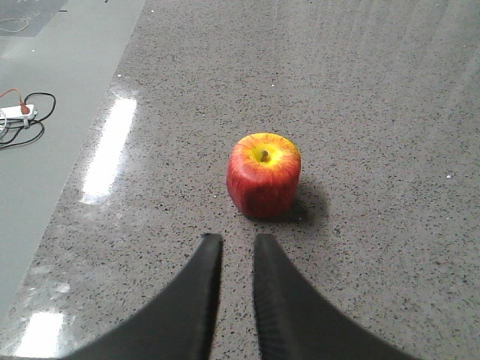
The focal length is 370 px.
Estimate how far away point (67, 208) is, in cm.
34.5
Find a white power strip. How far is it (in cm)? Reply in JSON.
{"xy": [12, 112], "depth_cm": 173.3}
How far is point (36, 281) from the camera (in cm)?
29.4
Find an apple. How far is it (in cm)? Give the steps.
Pixel: (265, 160)
Opposite edges: (256, 216), (270, 133)
Span in pixels = sqrt((270 - 256)^2 + (216 - 133)^2) = 84 px
Physical span ≈ 7.4 cm
Depth = focal length * physical span / span in pixels = 370 * 7.4 / 84 = 32.6 cm
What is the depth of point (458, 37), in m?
0.604
